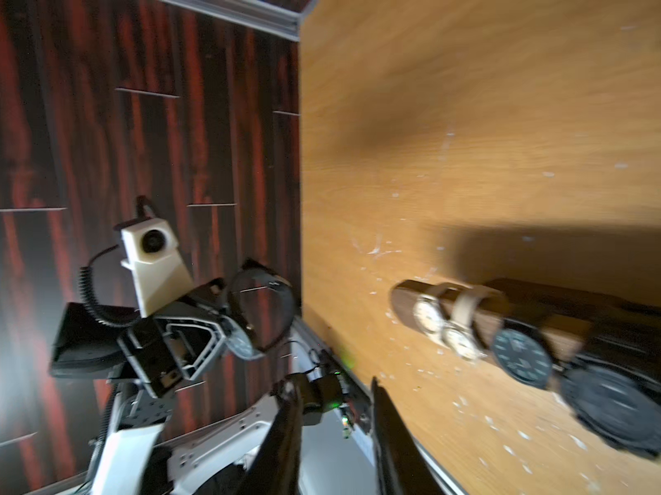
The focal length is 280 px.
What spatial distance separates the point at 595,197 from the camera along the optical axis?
0.220m

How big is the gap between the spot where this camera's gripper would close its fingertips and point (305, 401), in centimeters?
48.5

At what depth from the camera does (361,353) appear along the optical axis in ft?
1.772

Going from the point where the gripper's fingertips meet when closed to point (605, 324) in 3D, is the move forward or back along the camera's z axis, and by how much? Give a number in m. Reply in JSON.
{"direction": "forward", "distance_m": 0.063}

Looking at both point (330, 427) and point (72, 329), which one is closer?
point (72, 329)

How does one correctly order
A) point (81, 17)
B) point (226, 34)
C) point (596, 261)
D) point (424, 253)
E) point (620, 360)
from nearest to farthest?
1. point (620, 360)
2. point (596, 261)
3. point (424, 253)
4. point (81, 17)
5. point (226, 34)

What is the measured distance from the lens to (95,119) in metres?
0.557

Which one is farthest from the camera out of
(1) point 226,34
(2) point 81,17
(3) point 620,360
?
(1) point 226,34

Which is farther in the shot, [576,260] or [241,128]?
[241,128]

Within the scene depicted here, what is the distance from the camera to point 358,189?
19.66 inches

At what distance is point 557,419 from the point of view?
0.850 ft

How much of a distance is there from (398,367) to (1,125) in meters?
0.807

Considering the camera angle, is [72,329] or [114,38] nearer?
[72,329]

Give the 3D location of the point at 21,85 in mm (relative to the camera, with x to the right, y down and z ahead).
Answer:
(-565, -276, 500)

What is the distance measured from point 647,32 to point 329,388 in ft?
1.958

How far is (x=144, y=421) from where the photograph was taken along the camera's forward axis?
34.0 cm

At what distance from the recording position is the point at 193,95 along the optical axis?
0.631 m

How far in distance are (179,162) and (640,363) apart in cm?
75.4

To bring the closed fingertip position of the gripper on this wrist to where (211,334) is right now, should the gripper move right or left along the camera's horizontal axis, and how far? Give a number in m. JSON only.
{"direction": "left", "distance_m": 0.098}

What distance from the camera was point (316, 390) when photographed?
21.90 inches

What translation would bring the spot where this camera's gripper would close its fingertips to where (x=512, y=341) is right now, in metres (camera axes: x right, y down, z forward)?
(0.128, 0.012, 0.100)

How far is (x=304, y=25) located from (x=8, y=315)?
33.15 inches

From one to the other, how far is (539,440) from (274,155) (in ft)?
2.365

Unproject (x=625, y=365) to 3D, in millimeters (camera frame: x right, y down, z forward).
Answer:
(149, 56, 142)

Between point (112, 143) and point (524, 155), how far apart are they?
726 mm

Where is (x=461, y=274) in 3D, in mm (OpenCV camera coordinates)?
(156, 30, 332)

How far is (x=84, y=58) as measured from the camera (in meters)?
0.533
